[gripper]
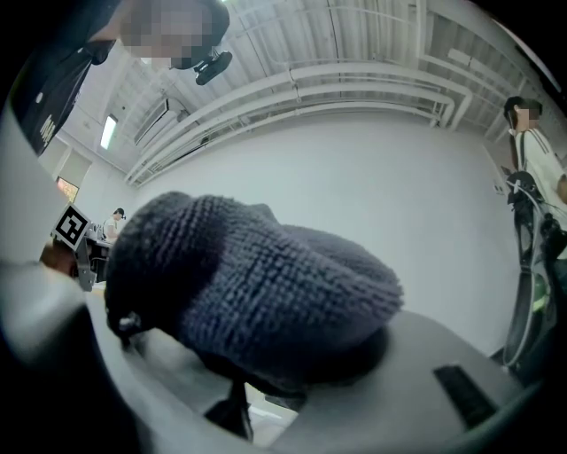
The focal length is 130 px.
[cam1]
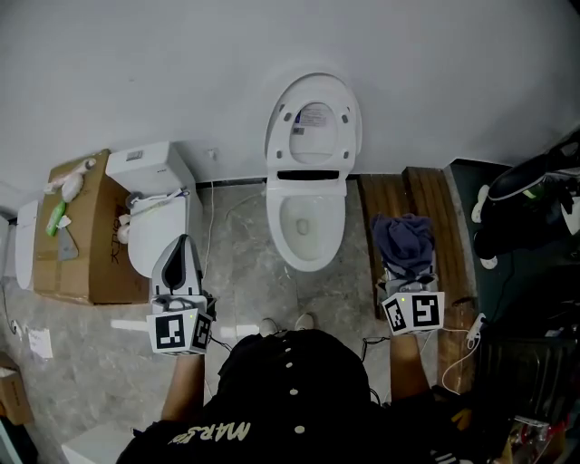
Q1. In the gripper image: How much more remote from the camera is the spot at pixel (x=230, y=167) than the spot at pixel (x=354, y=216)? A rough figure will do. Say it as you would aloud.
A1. Fifty centimetres

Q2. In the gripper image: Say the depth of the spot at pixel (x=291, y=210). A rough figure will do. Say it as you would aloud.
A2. Eighty-seven centimetres

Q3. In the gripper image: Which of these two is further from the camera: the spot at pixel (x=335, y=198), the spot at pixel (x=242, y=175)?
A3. The spot at pixel (x=242, y=175)

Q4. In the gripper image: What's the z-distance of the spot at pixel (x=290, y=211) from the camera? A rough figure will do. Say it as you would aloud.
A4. Eighty-eight centimetres

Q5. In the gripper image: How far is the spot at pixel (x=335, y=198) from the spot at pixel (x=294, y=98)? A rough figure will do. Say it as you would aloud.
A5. Ninety-seven centimetres

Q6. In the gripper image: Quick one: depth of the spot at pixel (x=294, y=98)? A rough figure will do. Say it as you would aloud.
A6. Ninety-two centimetres

